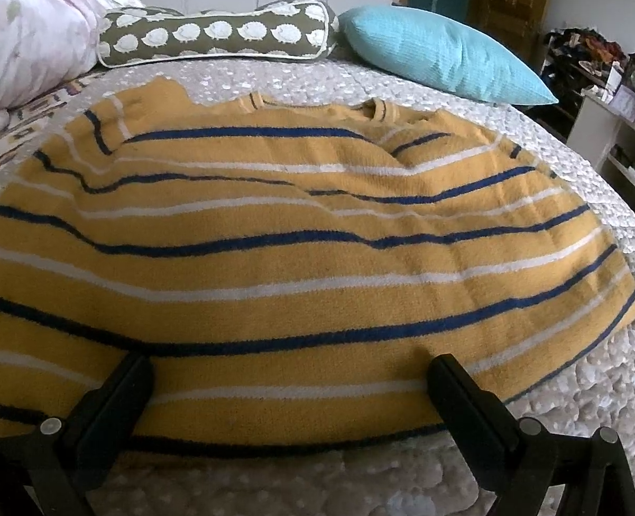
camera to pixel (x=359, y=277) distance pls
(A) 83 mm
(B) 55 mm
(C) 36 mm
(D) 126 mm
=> D
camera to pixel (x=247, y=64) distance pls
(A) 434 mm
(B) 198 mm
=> A
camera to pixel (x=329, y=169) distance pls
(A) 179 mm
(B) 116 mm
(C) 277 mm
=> A
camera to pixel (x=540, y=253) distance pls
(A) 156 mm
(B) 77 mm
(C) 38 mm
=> A
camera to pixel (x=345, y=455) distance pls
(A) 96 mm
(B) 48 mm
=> A
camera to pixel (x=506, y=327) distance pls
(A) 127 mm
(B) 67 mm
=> A
